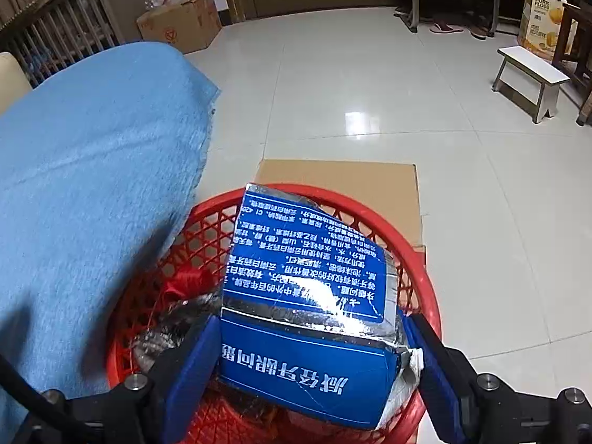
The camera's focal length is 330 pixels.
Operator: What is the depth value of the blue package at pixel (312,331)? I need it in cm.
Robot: The z-distance from the camera to the blue package at pixel (312,331) is 9.9 centimetres.
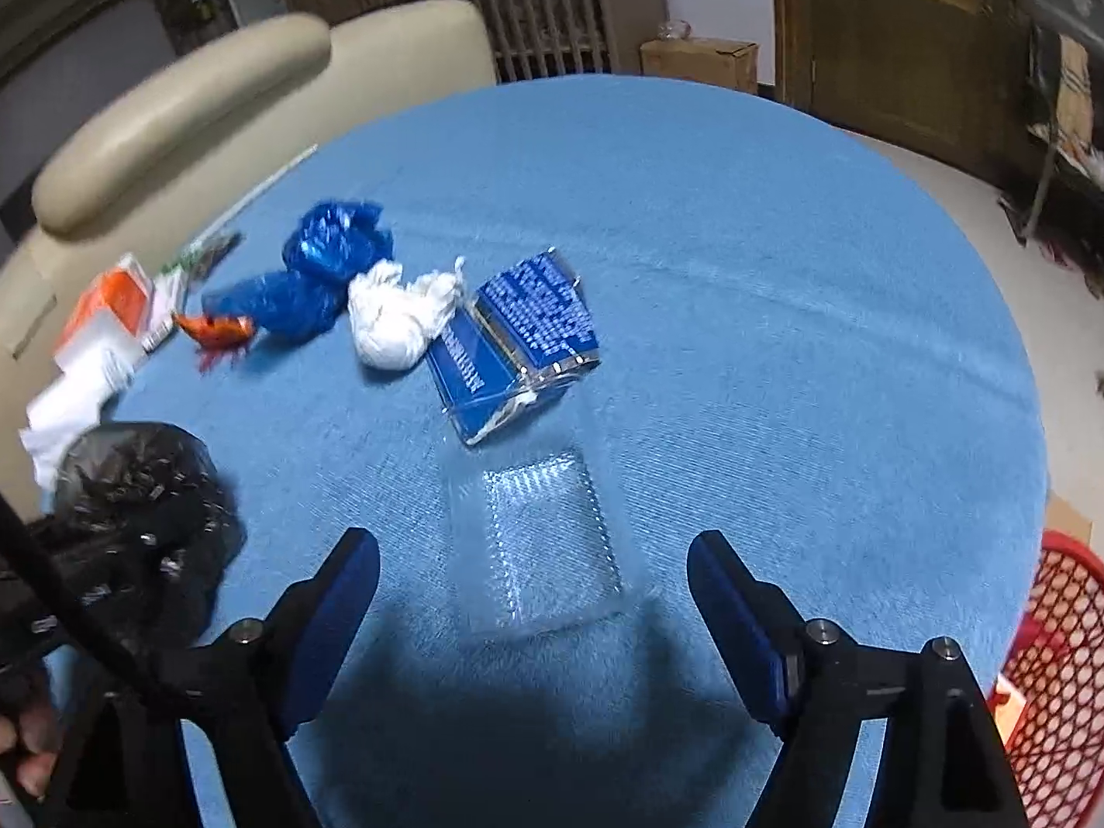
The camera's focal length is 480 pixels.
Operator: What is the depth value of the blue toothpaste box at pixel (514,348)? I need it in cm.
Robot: The z-distance from the camera to the blue toothpaste box at pixel (514,348) is 20.8 centimetres.
